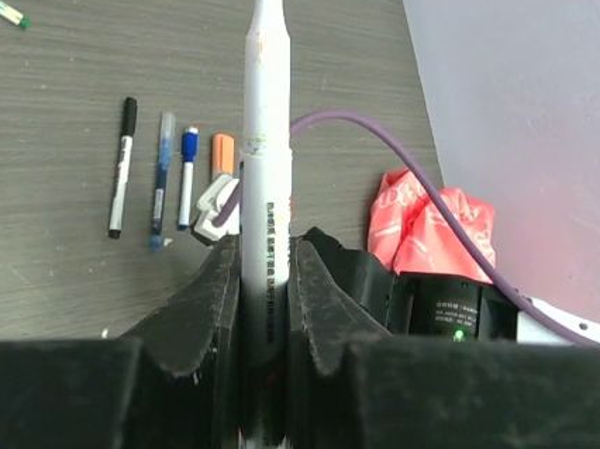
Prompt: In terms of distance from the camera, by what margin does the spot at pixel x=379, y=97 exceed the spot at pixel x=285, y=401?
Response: 71 centimetres

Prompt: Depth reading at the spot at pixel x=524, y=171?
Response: 86 centimetres

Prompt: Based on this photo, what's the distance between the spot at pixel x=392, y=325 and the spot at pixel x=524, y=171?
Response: 57 centimetres

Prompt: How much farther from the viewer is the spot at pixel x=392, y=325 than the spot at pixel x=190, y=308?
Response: 29 centimetres

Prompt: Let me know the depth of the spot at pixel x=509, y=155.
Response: 87 centimetres

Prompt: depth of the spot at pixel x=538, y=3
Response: 82 centimetres

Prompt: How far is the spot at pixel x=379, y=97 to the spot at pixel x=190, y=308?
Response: 77 centimetres

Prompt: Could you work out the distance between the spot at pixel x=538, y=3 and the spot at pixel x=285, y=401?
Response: 87 centimetres

